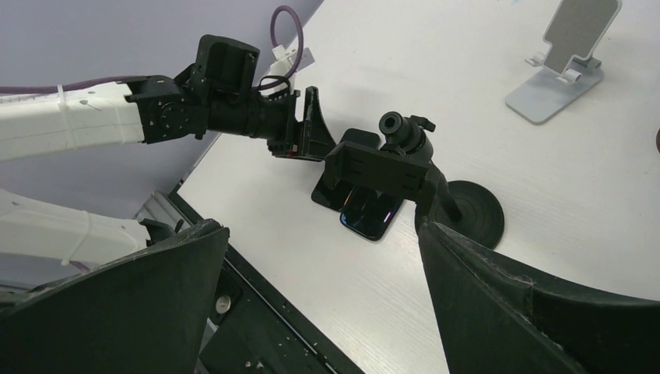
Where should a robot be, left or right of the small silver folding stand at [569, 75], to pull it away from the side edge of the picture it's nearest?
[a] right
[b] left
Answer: [b] left
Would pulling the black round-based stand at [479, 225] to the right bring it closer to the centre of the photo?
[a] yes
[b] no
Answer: [b] no
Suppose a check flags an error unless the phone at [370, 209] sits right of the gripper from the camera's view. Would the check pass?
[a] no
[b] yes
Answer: [b] yes
